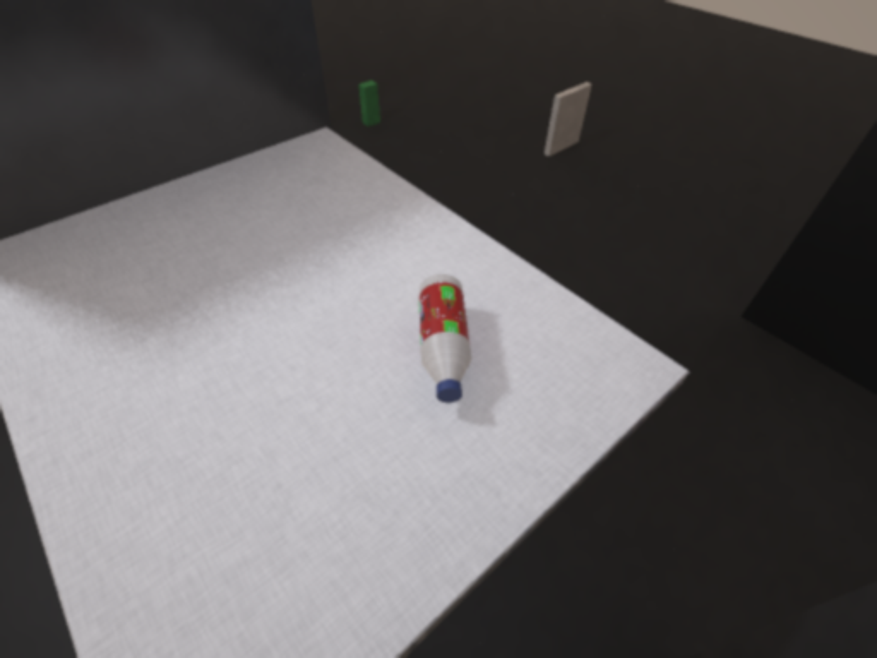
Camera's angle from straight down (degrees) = 42 degrees
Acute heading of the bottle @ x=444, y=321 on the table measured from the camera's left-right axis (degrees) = 87 degrees
